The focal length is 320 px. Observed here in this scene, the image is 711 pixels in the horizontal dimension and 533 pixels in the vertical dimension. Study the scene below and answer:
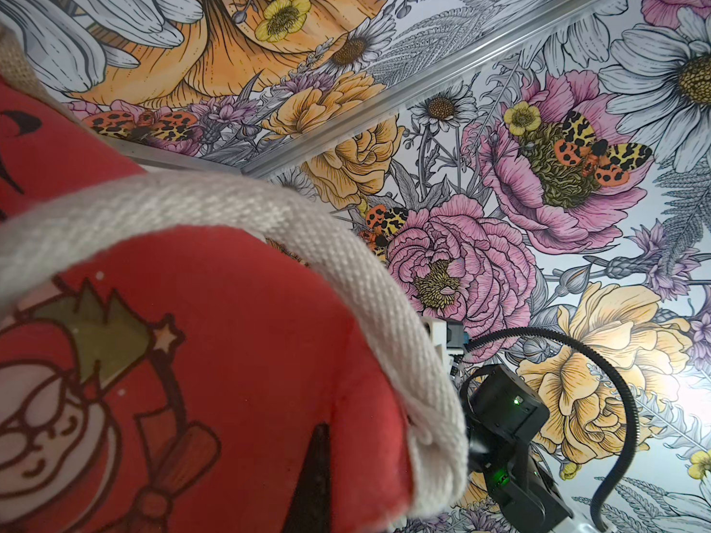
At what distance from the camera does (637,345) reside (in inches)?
26.18

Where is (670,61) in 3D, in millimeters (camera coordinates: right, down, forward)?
(542, -332, 589)

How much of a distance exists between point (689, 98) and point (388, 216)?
546 millimetres

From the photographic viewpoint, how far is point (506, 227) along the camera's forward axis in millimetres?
677

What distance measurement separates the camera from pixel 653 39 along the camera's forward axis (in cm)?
58.7

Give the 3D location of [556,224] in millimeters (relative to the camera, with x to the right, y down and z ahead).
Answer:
(391, -78, 659)

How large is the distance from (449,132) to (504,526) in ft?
2.713

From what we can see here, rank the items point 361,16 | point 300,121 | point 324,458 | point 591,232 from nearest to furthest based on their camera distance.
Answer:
point 324,458 < point 361,16 < point 300,121 < point 591,232

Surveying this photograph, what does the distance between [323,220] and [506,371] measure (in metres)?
0.408

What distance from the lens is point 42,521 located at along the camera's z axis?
7.4 centimetres

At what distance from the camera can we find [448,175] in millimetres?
681

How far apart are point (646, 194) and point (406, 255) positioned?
0.444 meters

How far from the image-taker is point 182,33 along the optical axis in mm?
294

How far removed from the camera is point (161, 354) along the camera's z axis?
0.327ft

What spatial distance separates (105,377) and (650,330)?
2.802ft

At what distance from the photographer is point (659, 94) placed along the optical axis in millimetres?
598

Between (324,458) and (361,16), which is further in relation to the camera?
(361,16)

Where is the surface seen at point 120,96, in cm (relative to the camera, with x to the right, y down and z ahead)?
(-25.8, -17.5, 33.8)

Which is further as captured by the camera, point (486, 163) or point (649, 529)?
point (649, 529)

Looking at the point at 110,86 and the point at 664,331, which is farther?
the point at 664,331

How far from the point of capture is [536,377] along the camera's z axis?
0.709 m

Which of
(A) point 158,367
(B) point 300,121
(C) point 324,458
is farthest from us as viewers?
(B) point 300,121

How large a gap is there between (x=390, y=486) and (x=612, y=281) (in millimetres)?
758
